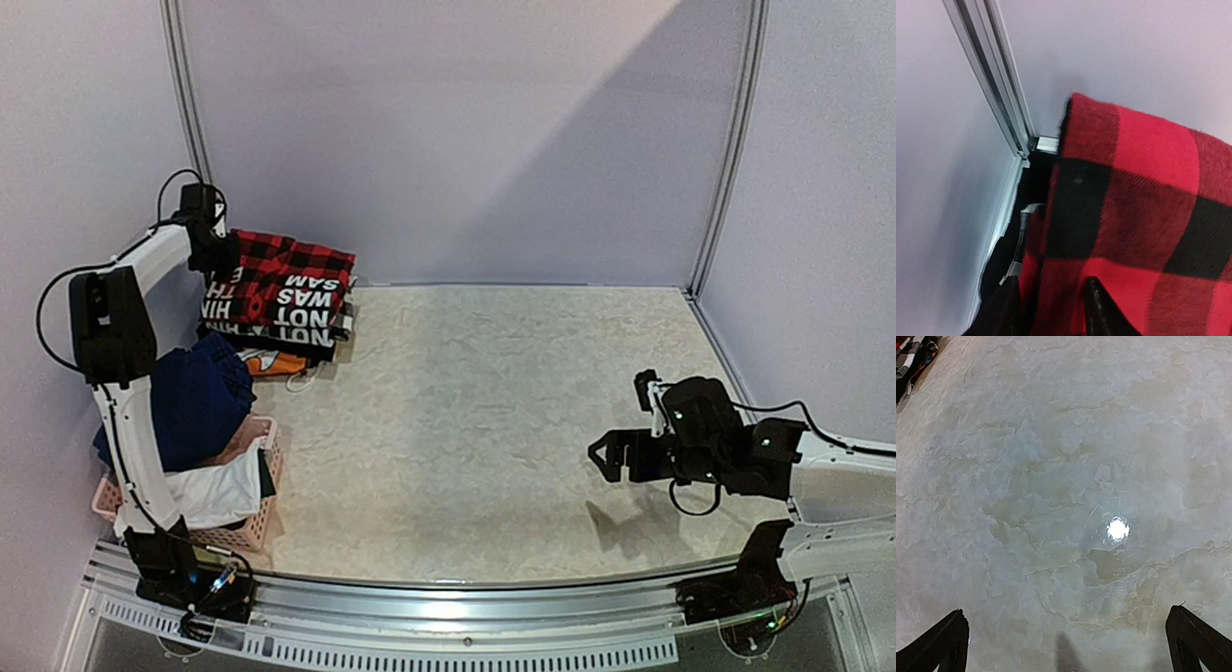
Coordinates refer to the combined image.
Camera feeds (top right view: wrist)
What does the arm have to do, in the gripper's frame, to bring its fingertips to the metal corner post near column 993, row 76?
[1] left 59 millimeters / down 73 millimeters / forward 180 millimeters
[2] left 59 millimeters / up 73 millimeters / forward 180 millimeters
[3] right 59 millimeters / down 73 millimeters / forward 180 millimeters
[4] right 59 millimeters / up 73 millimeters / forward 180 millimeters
[2] left 59 millimeters / up 73 millimeters / forward 180 millimeters

